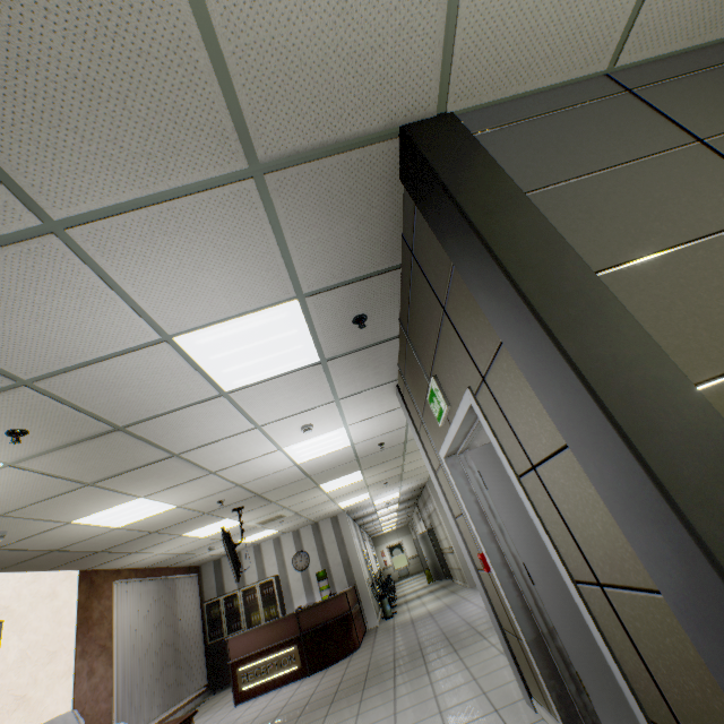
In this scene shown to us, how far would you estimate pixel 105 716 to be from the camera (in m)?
6.82

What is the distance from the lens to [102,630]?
7363 mm

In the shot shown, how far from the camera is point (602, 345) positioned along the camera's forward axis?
1.19 meters

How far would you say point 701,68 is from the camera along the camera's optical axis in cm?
197

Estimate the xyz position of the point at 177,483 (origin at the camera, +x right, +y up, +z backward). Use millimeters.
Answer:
(-2581, -1697, -5051)

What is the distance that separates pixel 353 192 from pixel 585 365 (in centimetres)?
158

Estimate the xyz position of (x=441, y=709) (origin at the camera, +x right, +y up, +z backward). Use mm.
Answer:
(838, -3656, -3805)

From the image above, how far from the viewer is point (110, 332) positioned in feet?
7.84

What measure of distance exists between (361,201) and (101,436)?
10.5 feet

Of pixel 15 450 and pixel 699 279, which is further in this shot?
pixel 15 450

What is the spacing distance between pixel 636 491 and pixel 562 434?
303 millimetres

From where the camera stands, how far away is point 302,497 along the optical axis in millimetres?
8305

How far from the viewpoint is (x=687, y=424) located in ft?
3.44

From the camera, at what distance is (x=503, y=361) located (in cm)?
166

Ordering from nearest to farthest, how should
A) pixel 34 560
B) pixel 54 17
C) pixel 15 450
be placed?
1. pixel 54 17
2. pixel 15 450
3. pixel 34 560

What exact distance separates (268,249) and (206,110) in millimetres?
802

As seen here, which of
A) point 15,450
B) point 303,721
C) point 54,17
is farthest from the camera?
point 303,721

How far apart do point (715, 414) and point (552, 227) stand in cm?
84

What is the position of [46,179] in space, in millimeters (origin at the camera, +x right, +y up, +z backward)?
(-1362, 790, -1565)

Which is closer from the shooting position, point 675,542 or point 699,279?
point 675,542

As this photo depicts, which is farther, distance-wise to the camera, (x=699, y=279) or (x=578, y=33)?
(x=578, y=33)

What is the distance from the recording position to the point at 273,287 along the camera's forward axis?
2.53 metres

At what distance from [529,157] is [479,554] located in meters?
3.05
